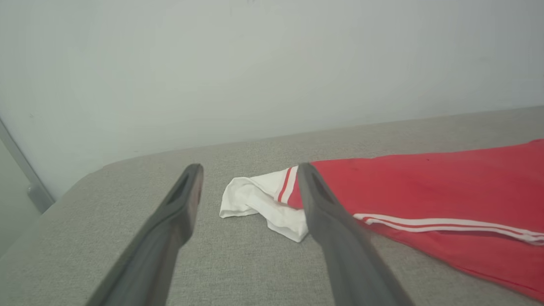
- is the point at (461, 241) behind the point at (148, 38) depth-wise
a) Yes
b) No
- b
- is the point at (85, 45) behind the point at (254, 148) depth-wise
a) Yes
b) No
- a
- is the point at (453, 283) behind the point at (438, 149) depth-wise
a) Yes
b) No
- b
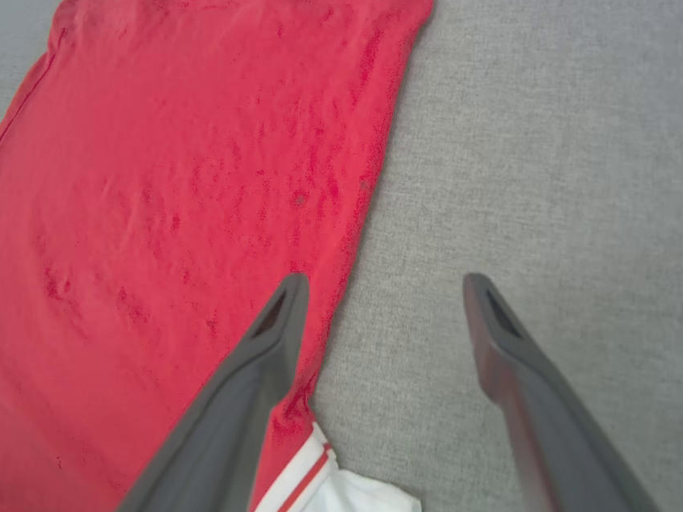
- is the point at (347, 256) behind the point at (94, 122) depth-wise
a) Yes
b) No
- b
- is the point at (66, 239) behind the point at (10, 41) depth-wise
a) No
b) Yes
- a
